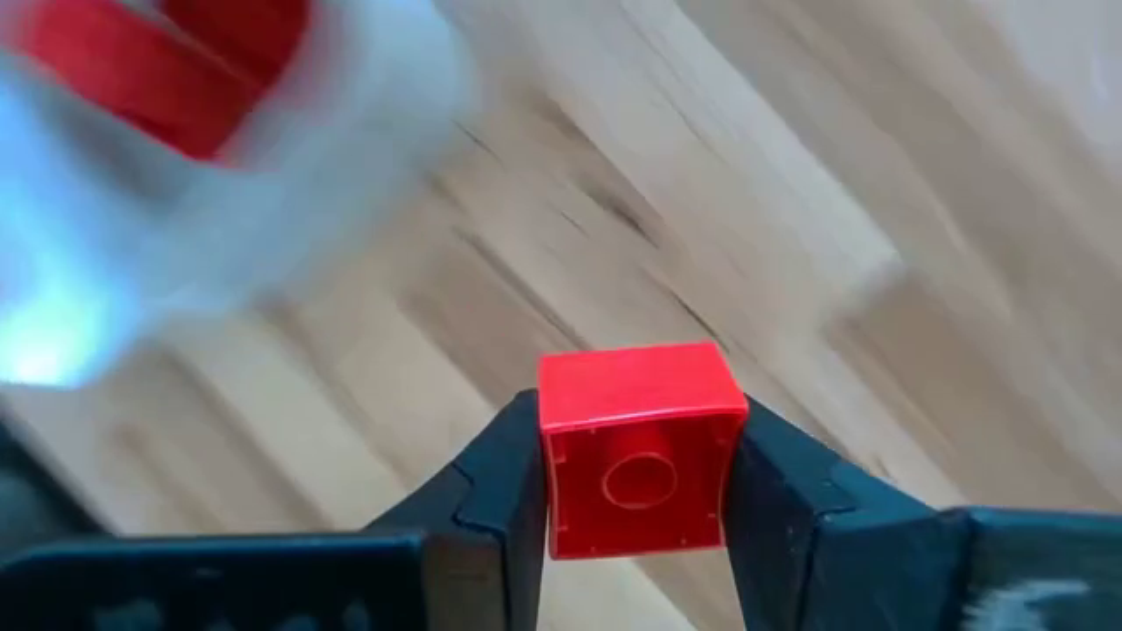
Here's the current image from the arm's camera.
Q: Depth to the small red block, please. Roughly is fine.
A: Looking through the camera, the small red block is about 3 inches away.
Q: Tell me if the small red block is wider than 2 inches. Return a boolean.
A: false
